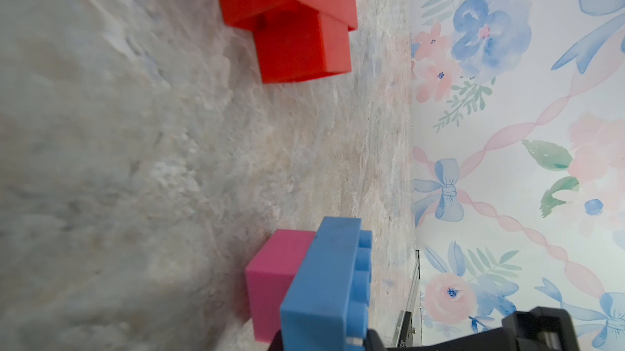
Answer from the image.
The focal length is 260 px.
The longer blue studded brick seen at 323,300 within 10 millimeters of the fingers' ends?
nope
